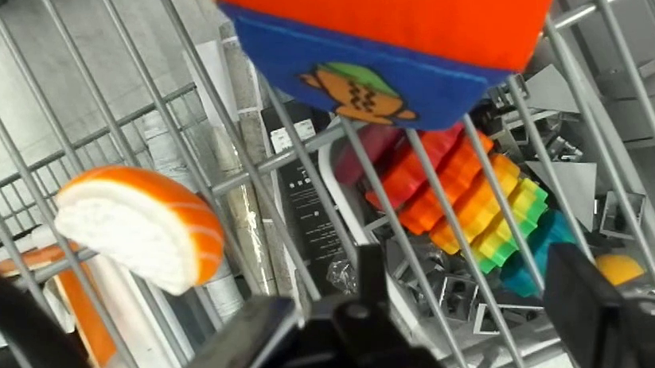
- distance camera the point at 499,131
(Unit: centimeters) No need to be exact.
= 65
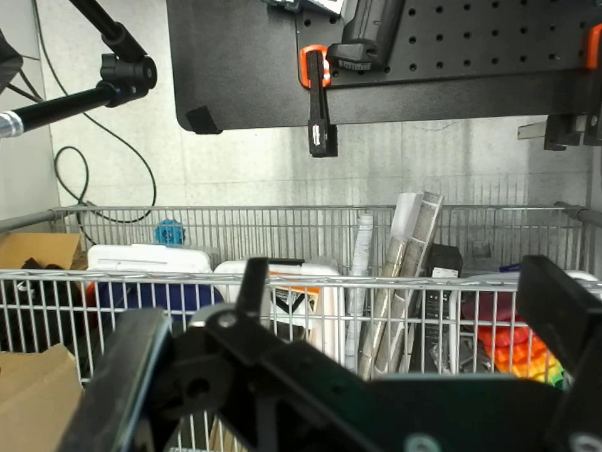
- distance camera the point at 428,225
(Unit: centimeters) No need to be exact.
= 107
